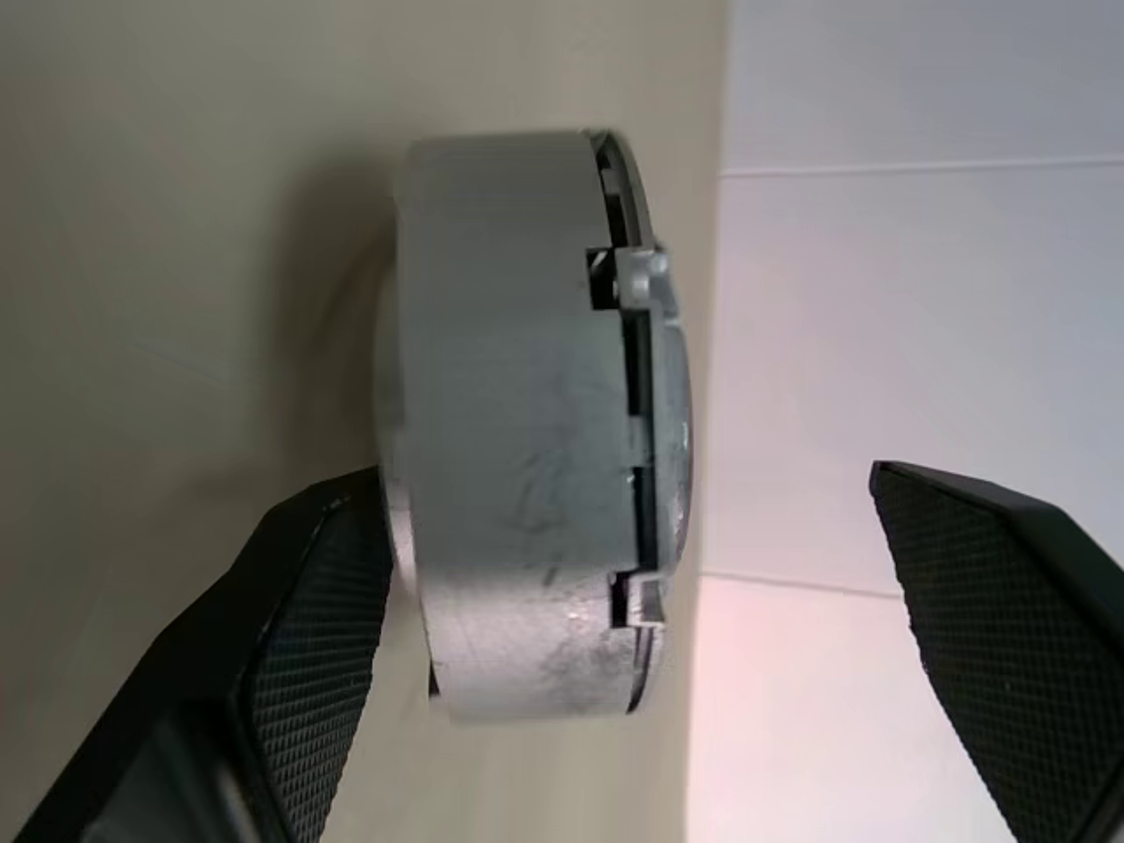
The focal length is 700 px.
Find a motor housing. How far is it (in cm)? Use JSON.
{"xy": [511, 441], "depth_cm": 7.8}
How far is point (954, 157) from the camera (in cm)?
50.3
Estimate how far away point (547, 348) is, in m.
0.079
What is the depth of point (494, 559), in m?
0.081
